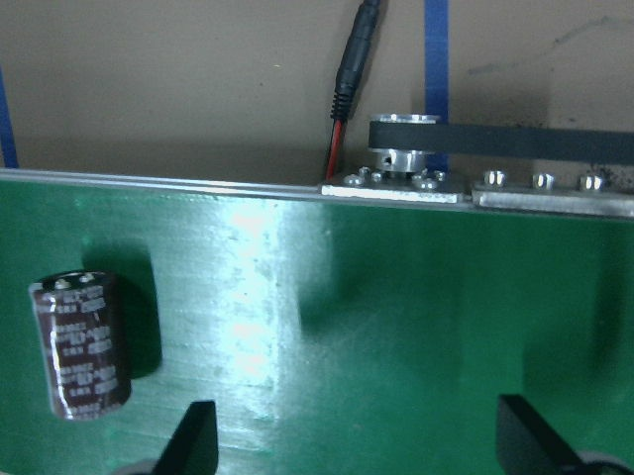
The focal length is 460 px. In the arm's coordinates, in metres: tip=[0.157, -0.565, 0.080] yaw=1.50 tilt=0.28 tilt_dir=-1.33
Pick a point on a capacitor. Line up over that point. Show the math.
Capacitor: pixel (75, 304)
Spot straight below the gripper: (359, 390)
Offset right in the image ≈ -0.103 m
Offset up in the image ≈ 0.034 m
Image right, in the arm's axes = (cos(yaw), sin(yaw)) = (cos(1.50), sin(1.50)) = (0.071, 0.997)
Image up, in the arm's axes = (-sin(yaw), cos(yaw)) = (-0.997, 0.071)
Move = offset right · image right + offset up · image up = -0.103 · (0.071, 0.997) + 0.034 · (-0.997, 0.071) = (-0.041, -0.100) m
New position = tip + move = (0.157, -0.565) + (-0.041, -0.100) = (0.116, -0.665) m
Distance to move = √((-0.041)² + (-0.100)²) = 0.108 m
Lined up before the move (within 0.02 m)? 0.108 ≥ 0.02, so no
